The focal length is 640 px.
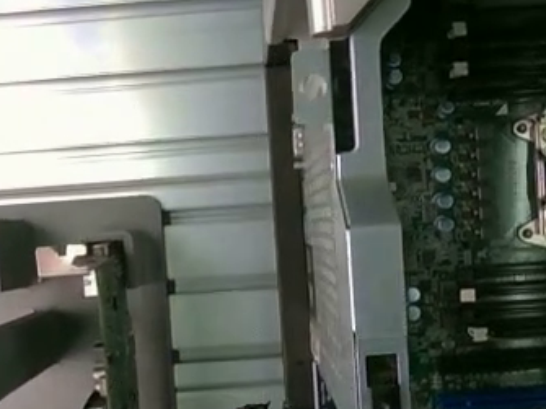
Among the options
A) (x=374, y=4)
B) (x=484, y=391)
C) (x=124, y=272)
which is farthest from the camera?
(x=484, y=391)

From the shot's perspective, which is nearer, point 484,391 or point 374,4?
point 374,4

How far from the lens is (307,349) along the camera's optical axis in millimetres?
350

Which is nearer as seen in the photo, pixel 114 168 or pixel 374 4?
pixel 374 4

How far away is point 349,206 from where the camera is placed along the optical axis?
20.5 cm

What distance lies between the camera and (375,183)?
212mm

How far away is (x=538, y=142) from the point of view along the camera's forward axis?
0.35 metres

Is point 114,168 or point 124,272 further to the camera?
point 114,168

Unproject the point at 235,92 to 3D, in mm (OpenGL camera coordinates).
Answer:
(-22, 63, -368)

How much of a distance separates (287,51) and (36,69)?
148 mm

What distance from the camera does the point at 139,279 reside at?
1.087 ft

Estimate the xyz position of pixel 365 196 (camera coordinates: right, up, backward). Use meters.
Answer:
(0.029, 0.002, -0.207)

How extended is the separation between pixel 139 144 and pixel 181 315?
10.1cm

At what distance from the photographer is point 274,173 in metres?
0.35

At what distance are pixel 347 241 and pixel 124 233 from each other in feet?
0.51

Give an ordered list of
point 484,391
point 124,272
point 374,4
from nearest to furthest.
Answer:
point 374,4 < point 124,272 < point 484,391

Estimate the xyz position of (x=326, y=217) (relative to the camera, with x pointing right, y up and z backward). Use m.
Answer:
(0.022, -0.006, -0.264)

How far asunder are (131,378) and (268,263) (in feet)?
0.33

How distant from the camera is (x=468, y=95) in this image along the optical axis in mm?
352

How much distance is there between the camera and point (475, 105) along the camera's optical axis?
0.35 metres

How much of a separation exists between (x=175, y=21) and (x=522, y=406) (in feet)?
0.94

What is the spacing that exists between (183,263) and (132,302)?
1.43 inches

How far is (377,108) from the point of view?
0.707 ft
